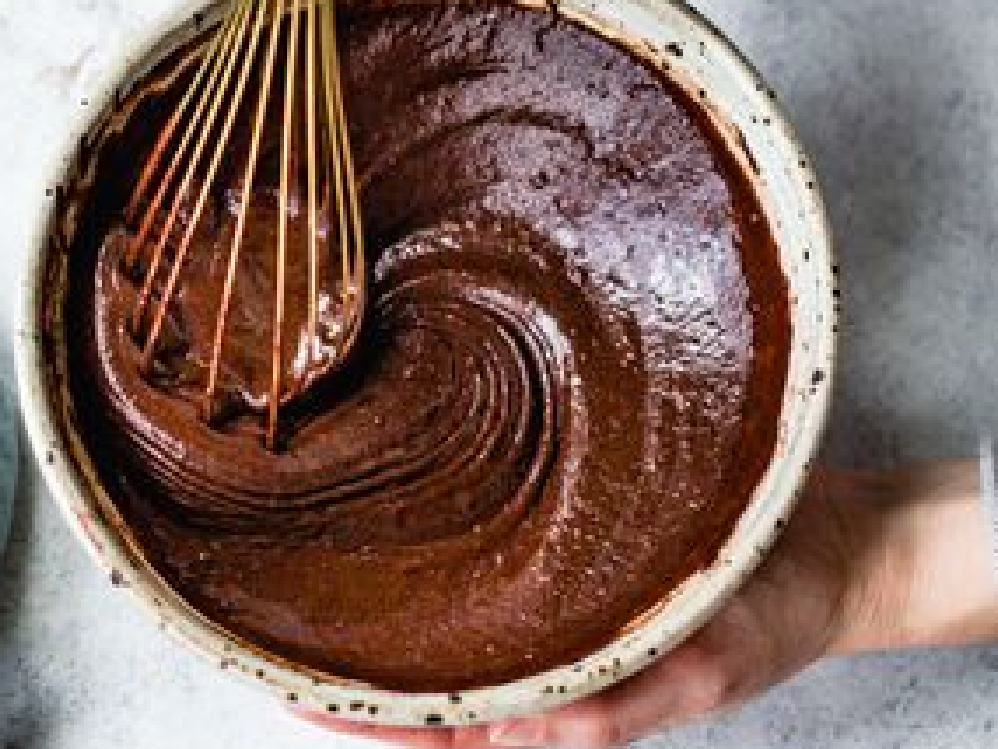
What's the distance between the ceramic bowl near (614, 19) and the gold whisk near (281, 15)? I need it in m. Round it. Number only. 0.09
